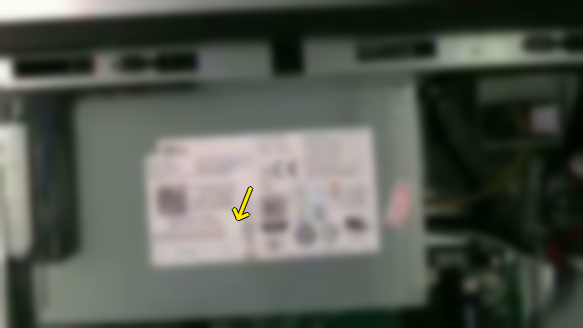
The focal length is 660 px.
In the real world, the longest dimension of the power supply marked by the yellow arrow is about 115 mm.
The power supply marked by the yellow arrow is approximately 77 mm in width.
